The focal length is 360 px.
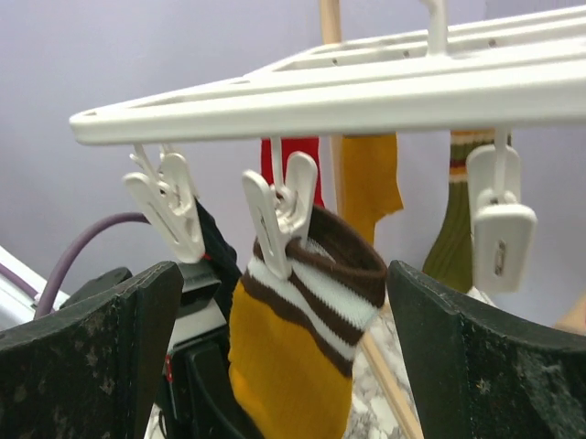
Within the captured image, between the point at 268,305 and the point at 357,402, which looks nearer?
the point at 268,305

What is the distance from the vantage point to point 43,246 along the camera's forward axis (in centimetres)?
71.4

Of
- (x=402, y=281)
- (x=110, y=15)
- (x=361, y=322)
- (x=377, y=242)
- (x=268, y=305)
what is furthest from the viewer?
(x=377, y=242)

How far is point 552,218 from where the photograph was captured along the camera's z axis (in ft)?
1.649

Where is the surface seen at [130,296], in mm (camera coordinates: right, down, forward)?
(-48, 22, 104)

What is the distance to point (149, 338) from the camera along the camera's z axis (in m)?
0.116

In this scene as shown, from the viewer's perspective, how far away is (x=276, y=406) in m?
0.217

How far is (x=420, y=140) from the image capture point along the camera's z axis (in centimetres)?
66.6

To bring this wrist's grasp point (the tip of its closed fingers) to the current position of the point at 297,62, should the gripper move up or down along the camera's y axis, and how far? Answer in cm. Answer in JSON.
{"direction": "up", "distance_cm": 18.3}

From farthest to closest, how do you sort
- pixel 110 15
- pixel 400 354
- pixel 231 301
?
1. pixel 400 354
2. pixel 110 15
3. pixel 231 301

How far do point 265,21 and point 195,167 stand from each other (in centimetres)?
27.1

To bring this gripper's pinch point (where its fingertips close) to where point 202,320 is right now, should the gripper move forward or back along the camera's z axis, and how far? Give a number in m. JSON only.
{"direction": "forward", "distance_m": 0.115}

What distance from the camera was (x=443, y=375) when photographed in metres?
0.093

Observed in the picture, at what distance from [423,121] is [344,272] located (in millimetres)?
81

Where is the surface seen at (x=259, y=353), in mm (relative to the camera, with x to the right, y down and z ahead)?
(-22, 78, 213)

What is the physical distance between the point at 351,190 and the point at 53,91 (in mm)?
506

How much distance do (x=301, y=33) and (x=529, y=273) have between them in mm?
534

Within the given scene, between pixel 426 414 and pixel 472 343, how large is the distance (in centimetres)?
4.2

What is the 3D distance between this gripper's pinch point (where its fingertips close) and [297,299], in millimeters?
45

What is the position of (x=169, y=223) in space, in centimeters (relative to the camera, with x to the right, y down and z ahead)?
(-6.9, 0.1, 19.7)

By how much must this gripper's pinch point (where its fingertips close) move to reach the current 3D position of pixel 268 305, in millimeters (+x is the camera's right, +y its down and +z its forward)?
(-9, 27, 50)

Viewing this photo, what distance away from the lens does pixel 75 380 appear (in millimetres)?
78

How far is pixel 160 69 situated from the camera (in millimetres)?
571

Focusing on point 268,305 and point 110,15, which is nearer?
point 268,305

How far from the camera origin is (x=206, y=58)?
56.8cm

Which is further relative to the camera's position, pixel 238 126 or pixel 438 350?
pixel 238 126

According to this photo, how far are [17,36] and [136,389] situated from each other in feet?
2.164
